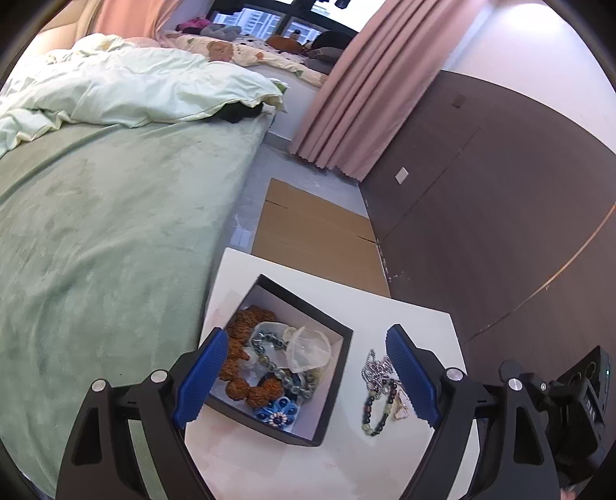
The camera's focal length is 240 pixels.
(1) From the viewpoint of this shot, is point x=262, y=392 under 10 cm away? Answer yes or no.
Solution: no
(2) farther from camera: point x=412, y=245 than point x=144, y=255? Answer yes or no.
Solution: yes
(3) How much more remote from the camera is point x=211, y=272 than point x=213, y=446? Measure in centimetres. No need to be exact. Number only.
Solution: 13
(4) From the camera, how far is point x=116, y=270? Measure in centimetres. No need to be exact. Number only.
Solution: 20
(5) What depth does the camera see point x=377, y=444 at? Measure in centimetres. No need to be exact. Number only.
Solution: 21
